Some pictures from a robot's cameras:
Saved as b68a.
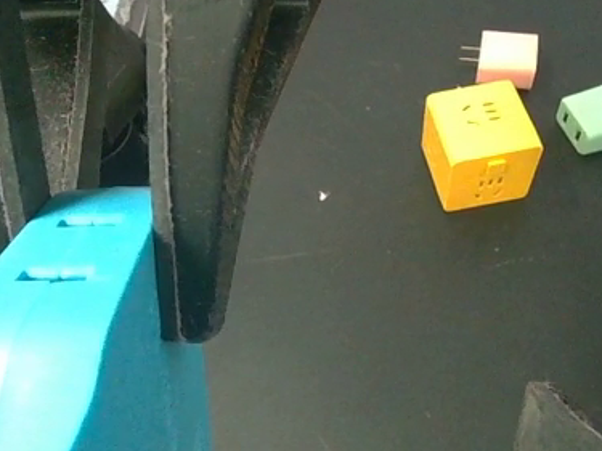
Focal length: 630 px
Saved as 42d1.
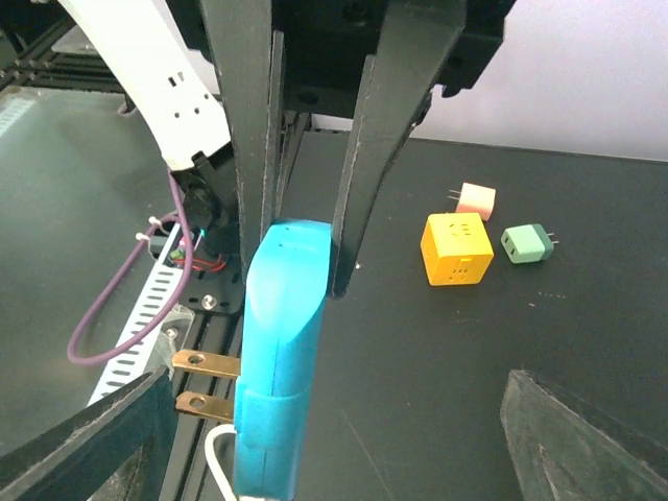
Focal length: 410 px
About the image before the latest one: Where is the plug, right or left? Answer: right
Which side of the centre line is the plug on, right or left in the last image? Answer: right
